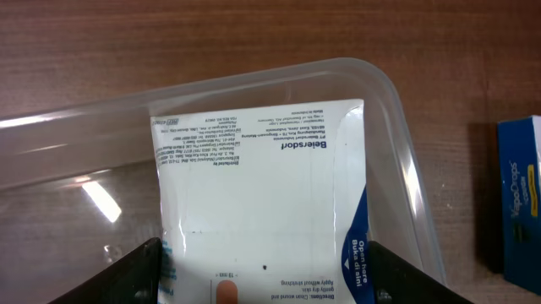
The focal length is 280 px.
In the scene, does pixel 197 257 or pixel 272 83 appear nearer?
pixel 197 257

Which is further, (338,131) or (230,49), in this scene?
(230,49)

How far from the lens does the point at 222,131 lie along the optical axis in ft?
0.281

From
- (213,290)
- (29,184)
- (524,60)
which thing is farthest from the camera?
(524,60)

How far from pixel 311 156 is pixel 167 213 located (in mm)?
47

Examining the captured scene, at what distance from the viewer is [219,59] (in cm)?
19.7

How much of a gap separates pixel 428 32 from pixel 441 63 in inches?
1.03

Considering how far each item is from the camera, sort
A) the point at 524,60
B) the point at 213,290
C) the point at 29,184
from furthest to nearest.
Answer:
the point at 524,60 > the point at 29,184 > the point at 213,290

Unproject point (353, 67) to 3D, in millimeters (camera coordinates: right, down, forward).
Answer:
(63, -61, 202)

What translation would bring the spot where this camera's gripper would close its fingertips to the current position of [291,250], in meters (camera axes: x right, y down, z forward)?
(0.007, -0.006, -0.016)

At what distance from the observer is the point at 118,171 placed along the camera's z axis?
186 millimetres

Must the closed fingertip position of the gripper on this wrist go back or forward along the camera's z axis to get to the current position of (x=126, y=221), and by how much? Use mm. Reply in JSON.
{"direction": "forward", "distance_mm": 88}

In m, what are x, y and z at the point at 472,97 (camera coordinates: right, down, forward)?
(0.153, -0.040, 0.204)

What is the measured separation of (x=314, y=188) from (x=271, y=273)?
0.027 metres

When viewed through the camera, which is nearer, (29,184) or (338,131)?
(338,131)

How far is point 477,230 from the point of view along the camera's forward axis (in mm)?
194

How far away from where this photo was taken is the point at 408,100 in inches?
7.92

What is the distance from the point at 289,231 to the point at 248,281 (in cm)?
1.8

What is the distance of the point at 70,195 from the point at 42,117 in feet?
0.189

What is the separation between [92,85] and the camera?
0.191 metres

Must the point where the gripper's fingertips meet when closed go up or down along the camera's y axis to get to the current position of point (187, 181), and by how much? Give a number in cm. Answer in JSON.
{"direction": "up", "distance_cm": 2.6}

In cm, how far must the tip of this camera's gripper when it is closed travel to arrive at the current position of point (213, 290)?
2.3

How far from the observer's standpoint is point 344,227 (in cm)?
8.0

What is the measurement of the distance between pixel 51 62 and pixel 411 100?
259 millimetres

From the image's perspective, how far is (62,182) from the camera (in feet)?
0.601

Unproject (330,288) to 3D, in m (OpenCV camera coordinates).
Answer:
(0.018, 0.039, 0.077)

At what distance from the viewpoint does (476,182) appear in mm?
197
